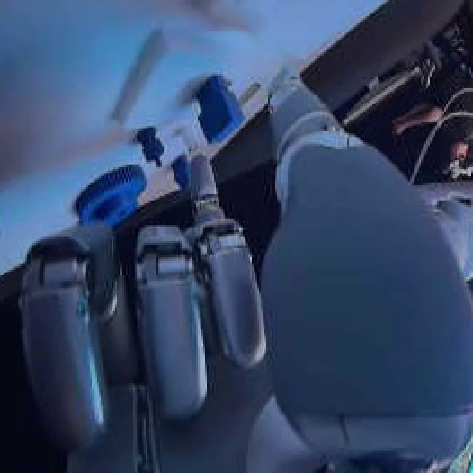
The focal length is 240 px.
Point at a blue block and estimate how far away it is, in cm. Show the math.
Pixel: (222, 112)
Edge pixels: (198, 118), (236, 99)
Apparent size = √((236 − 198)² + (118 − 99)²) = 42 px
Real size ≈ 2.4 cm
Depth = focal length × real size / apparent size = 240 × 2.4 / 42 = 13.7 cm
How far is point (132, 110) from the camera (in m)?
0.106
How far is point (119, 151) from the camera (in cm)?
14.3
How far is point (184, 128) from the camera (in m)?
0.182
